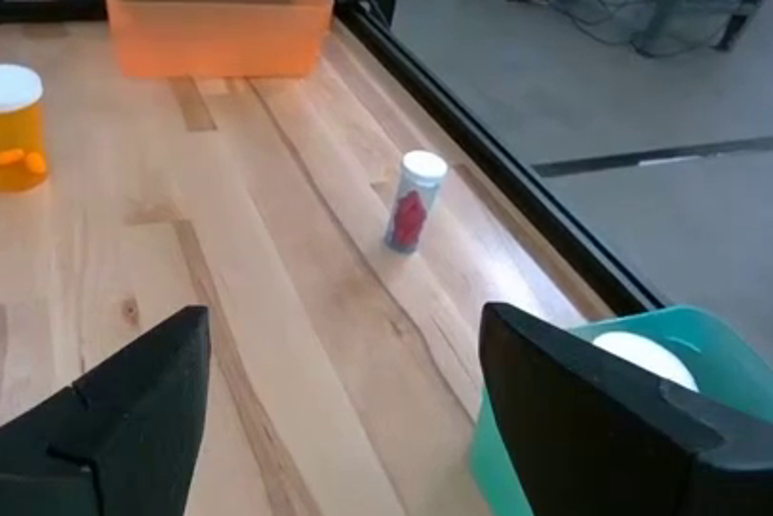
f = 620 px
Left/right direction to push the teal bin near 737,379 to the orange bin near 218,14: left.
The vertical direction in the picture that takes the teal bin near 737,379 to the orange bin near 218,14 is up.
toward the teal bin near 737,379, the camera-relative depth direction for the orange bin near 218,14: closer
